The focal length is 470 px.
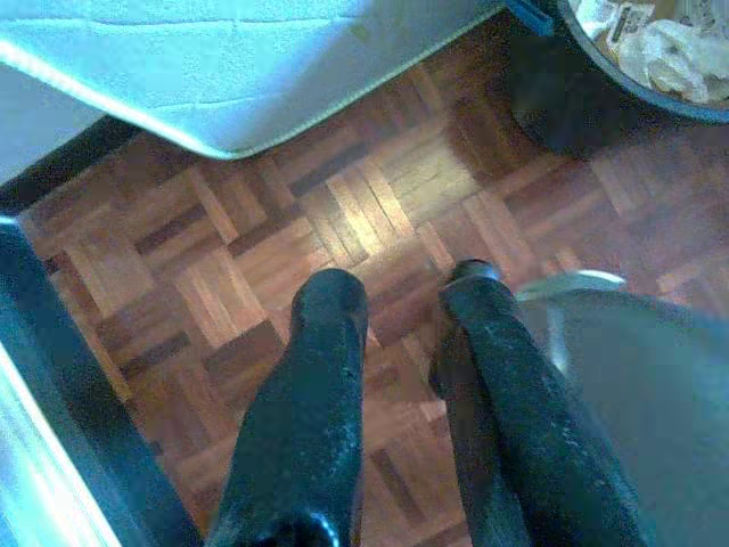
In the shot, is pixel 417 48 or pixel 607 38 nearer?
pixel 607 38

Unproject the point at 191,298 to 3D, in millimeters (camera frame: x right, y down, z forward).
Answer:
(-263, 36, 696)

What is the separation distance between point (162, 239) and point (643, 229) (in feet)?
2.287

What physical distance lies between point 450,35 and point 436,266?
0.971 feet

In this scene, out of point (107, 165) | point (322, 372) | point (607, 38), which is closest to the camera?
point (322, 372)

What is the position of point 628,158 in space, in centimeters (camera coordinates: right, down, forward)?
(36.4, -15.9, 62.2)

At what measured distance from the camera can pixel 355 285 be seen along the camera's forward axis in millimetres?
101

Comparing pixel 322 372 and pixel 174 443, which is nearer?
pixel 322 372

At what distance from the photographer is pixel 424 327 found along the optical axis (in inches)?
26.29

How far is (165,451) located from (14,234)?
0.415m

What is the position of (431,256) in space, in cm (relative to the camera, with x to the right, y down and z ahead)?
(9.6, -2.5, 65.6)

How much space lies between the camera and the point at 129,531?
613 mm

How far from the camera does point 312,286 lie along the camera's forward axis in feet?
0.315

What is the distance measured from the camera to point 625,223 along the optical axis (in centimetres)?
63.0

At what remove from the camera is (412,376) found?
0.674m

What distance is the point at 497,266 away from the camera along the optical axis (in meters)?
0.651

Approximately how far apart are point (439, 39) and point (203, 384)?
58.2cm

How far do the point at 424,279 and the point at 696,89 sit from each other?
1.233 feet

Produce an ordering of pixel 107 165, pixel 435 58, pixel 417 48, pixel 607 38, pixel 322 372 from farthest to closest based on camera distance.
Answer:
pixel 107 165
pixel 435 58
pixel 417 48
pixel 607 38
pixel 322 372

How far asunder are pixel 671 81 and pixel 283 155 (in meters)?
0.474

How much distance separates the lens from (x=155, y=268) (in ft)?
2.282

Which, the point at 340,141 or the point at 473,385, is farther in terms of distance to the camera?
the point at 340,141

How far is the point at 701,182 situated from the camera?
0.616m
